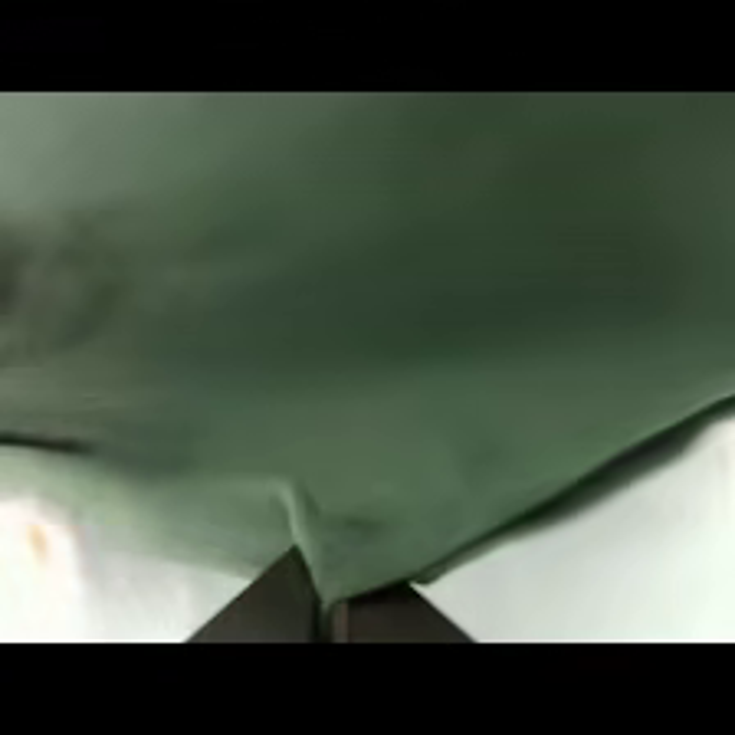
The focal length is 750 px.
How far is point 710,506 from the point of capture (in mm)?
292

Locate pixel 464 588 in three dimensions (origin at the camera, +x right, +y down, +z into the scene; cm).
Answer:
(7.1, 8.9, 37.0)

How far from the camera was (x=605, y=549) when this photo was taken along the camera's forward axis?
1.053ft

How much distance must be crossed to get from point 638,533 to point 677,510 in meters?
0.019

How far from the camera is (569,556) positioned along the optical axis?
33.2 cm

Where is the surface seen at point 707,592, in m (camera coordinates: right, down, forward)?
(0.153, 0.073, 0.299)

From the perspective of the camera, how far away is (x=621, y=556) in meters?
0.317

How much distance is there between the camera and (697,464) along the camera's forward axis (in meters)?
0.293

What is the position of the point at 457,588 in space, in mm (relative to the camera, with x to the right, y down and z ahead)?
(69, 90, 372)

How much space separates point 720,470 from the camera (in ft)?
0.943

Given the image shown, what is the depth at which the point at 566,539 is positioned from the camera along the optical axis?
0.332m

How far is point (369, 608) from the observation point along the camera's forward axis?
14.7 centimetres

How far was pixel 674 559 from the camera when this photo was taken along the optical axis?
30.4 cm

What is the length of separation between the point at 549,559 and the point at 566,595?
0.057 feet
